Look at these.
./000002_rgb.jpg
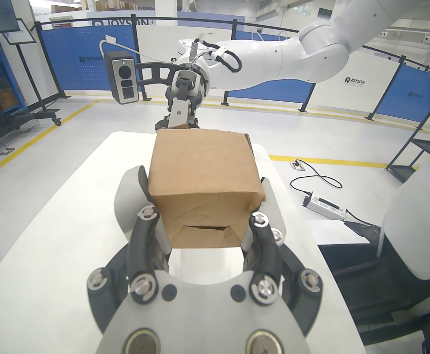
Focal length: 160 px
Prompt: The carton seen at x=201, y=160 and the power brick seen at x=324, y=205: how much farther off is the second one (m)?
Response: ~1.03 m

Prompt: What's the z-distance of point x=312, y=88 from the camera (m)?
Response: ~2.70 m

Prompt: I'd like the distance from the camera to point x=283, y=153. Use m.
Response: ~1.81 m

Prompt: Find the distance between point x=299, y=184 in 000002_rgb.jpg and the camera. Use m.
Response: ~1.42 m

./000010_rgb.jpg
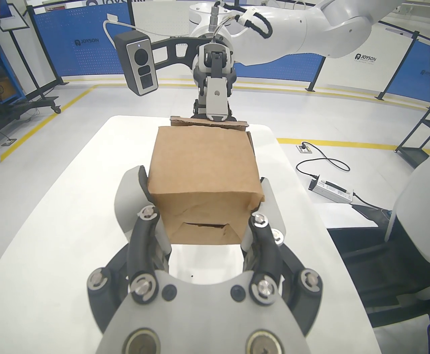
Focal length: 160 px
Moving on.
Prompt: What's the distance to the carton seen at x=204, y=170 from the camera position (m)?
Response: ~0.11 m

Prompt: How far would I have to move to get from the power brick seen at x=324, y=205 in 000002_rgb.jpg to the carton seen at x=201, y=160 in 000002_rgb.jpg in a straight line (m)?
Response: ~1.37 m

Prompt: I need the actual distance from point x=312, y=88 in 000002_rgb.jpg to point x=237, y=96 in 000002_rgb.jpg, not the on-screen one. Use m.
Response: ~1.31 m

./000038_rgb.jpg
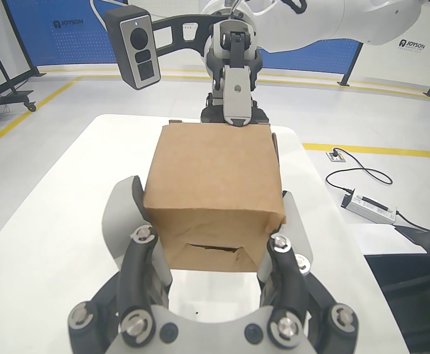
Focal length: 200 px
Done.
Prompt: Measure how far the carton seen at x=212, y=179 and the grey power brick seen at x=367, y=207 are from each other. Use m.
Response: ~1.34 m

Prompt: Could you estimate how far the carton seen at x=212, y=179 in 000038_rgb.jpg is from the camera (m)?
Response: ~0.11 m

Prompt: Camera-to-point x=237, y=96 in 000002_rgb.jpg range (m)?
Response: ~2.86 m

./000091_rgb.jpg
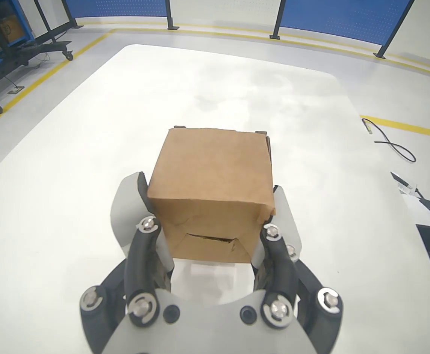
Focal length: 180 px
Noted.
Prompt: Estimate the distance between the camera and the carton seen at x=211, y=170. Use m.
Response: ~0.12 m

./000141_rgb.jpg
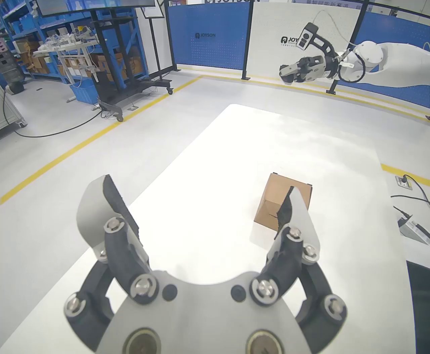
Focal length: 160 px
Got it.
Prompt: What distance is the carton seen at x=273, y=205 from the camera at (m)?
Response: ~0.30 m

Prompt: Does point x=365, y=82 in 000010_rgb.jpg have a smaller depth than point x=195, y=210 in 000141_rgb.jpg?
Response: no

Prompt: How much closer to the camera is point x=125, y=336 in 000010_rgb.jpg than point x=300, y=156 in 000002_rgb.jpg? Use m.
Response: 1.73 m

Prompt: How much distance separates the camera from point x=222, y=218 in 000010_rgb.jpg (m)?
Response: ~0.11 m

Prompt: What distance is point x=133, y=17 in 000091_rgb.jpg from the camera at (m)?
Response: ~2.47 m

